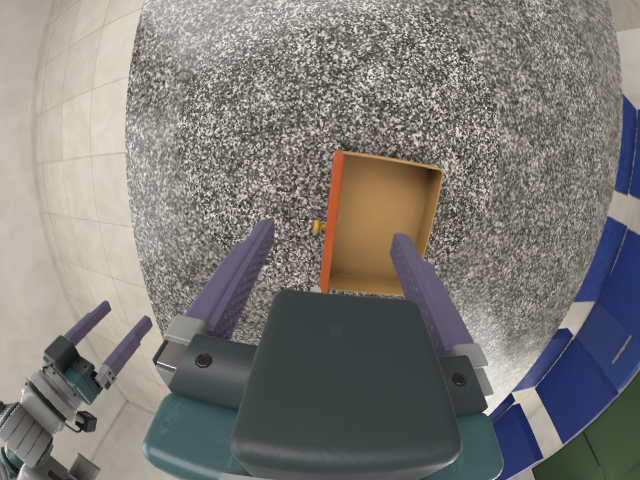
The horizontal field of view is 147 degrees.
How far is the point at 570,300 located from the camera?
446mm

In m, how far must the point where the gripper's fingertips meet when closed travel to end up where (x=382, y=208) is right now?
0.25

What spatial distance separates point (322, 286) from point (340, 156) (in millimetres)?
107

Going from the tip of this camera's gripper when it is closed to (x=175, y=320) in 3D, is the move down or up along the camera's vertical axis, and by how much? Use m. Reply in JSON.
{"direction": "down", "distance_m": 0.029}

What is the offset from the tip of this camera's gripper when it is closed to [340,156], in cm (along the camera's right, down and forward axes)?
(0.5, -5.7, 0.1)

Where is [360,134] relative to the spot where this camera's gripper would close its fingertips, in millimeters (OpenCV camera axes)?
(53, -161, 190)

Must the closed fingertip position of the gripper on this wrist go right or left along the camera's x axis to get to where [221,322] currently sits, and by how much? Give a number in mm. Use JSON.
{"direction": "left", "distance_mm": 45}

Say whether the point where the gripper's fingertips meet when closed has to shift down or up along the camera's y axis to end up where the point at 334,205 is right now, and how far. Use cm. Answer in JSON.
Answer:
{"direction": "up", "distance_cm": 2.3}

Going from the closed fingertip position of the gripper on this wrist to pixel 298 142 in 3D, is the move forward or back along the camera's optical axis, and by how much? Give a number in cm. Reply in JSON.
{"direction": "forward", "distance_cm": 20.2}

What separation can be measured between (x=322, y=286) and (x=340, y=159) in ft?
0.34

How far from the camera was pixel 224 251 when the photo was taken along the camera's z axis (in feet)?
1.49

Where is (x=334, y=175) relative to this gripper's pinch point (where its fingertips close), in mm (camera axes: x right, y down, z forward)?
(1, -44, 5)

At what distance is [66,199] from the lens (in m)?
1.33

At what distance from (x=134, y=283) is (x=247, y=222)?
177.8cm

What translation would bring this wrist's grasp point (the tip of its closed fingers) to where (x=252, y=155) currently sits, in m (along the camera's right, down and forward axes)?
(-0.120, -0.136, 0.214)

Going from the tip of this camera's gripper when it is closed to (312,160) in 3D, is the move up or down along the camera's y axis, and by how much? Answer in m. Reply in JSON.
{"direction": "up", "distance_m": 0.124}

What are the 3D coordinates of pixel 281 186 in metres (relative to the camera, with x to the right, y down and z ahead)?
(-0.063, -0.088, 0.400)

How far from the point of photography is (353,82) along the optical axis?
327 millimetres

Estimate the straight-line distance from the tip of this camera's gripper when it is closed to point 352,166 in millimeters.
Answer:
239

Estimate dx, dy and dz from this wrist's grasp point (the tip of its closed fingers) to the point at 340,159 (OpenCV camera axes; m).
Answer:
(0.005, -0.055, 0.001)
